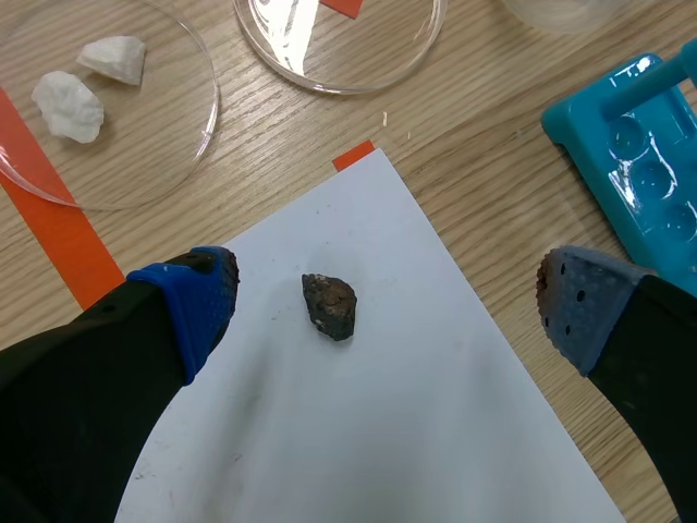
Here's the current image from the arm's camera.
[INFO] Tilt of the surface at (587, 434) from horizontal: 0°
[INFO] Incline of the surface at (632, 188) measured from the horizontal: 4°
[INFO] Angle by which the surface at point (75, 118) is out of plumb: 65°
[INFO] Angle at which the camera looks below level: 82°
